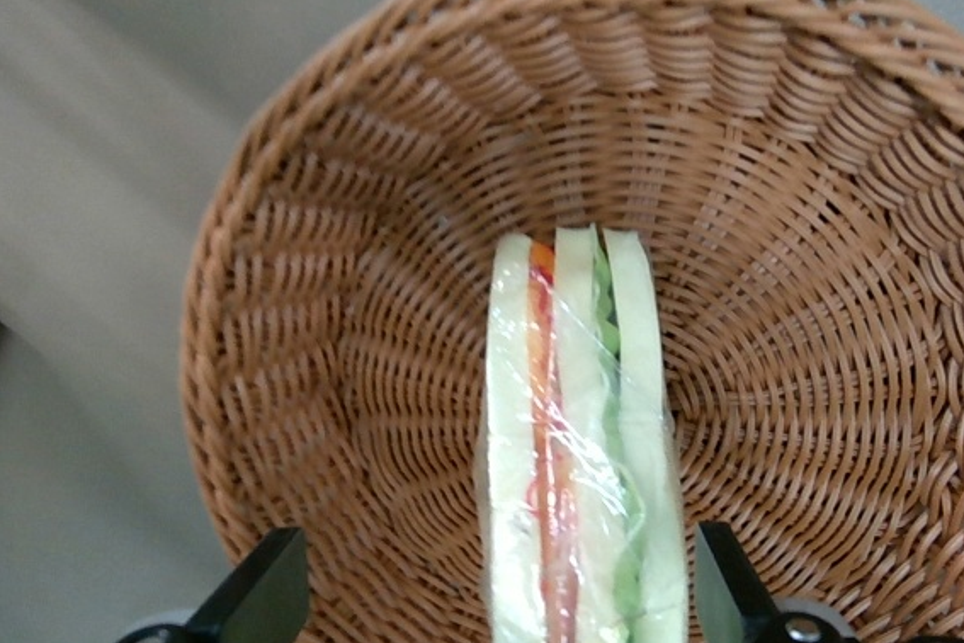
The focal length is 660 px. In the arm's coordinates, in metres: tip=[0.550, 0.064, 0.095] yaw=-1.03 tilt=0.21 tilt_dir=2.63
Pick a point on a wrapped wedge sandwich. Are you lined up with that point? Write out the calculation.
Wrapped wedge sandwich: at (584, 470)
Spot straight below the gripper: (507, 477)
Offset right in the picture ≈ 0.020 m
Offset up in the picture ≈ 0.002 m
Picture right, in the arm's axes = (cos(yaw), sin(yaw)) = (cos(-1.03), sin(-1.03)) = (0.515, -0.857)
Picture up, in the arm's axes = (-sin(yaw), cos(yaw)) = (0.857, 0.515)
Move = offset right × picture right + offset up × picture up = 0.020 × (0.515, -0.857) + 0.002 × (0.857, 0.515) = (0.012, -0.016) m
New position = tip + move = (0.550, 0.064) + (0.012, -0.016) = (0.562, 0.048) m
Distance to move = √(0.012² + (-0.016)²) = 0.02000 m
Lined up (within 0.02 m)? 0.02000 ≥ 0.02, so no
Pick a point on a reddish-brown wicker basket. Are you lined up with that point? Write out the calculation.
Reddish-brown wicker basket: at (845, 266)
Spot straight below the gripper: (507, 477)
Offset right in the picture ≈ 0.099 m
Offset up in the picture ≈ 0.043 m
Picture right, in the arm's axes = (cos(yaw), sin(yaw)) = (cos(-1.03), sin(-1.03)) = (0.515, -0.857)
Picture up, in the arm's axes = (-sin(yaw), cos(yaw)) = (0.857, 0.515)
Move = offset right × picture right + offset up × picture up = 0.099 × (0.515, -0.857) + 0.043 × (0.857, 0.515) = (0.088, -0.063) m
New position = tip + move = (0.550, 0.064) + (0.088, -0.063) = (0.638, 0.001) m
Distance to move = √(0.088² + (-0.063)²) = 0.108 m
Lined up (within 0.02 m)? 0.108 ≥ 0.02, so no
